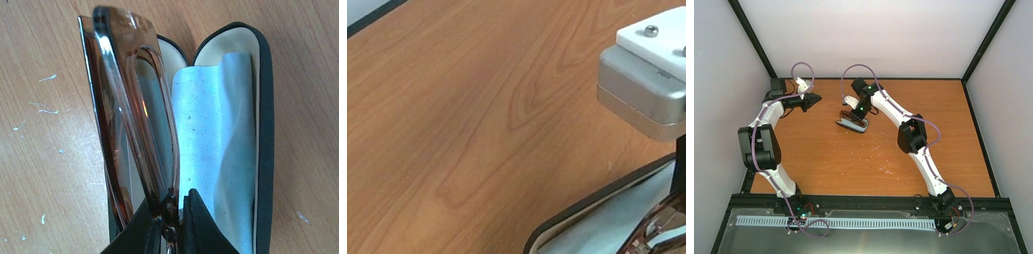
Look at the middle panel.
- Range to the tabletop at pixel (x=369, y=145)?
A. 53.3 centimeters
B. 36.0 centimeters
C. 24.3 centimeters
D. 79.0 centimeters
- B
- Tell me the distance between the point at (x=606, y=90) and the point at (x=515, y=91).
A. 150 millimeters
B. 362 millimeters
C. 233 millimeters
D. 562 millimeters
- C
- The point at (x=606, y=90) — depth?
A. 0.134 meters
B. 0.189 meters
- B
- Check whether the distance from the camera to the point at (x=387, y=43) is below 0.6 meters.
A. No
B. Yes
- B
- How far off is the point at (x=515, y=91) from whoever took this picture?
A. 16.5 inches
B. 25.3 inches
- A
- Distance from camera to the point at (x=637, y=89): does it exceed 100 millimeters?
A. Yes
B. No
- A
